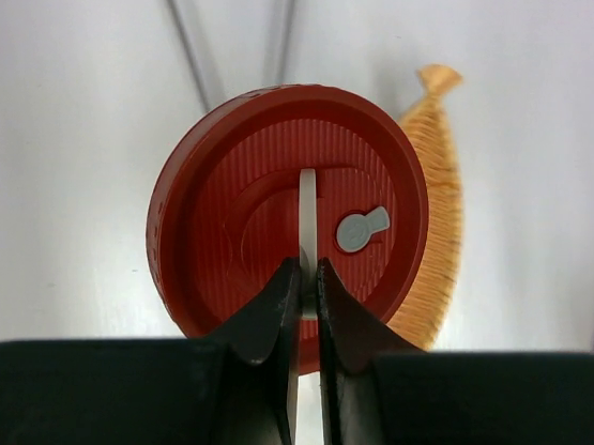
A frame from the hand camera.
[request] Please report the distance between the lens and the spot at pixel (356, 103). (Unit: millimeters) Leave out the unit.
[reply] 155
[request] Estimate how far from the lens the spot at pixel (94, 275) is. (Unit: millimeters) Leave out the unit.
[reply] 333
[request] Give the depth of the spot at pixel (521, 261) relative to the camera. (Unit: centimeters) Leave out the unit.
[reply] 35.2
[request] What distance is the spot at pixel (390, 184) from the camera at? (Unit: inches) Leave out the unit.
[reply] 6.9
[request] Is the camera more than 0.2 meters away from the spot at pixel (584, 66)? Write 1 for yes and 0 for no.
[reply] 1
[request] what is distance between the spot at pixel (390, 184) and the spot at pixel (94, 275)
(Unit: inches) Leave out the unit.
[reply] 10.3
